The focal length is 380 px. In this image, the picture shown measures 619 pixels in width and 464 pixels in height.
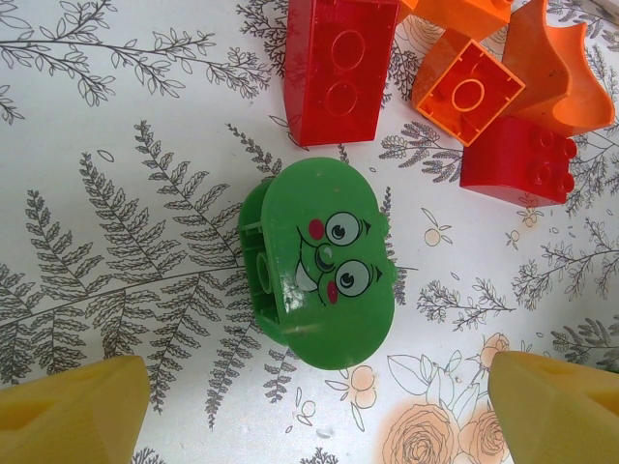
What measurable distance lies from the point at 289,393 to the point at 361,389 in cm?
3.0

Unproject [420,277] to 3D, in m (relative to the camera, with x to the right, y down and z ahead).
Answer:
(0.046, 0.020, 0.163)

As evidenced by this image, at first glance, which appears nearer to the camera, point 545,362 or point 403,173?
point 545,362

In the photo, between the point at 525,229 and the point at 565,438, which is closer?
the point at 565,438

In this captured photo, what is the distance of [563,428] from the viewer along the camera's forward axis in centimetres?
6.8

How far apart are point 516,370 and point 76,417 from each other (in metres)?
0.089

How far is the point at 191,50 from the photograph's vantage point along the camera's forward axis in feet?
0.424

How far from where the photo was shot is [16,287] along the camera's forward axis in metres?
0.107

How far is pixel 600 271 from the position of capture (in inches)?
8.36

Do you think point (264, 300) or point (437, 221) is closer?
point (264, 300)

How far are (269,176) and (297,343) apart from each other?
0.062 m

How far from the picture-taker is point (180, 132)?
0.126 m

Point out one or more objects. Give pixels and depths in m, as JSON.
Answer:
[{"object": "square orange brick", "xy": [468, 92], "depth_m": 0.153}, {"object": "long red brick", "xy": [339, 67], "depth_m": 0.127}, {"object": "smaller red brick", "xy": [516, 159], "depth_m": 0.164}, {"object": "rounded green face brick", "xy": [324, 261], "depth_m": 0.110}]

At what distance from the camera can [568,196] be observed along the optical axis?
20.4cm

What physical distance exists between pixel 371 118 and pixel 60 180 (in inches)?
4.17

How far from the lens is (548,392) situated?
72mm

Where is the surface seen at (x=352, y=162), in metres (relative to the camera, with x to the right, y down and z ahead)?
(0.016, -0.028, 0.152)

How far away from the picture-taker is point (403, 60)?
0.541ft
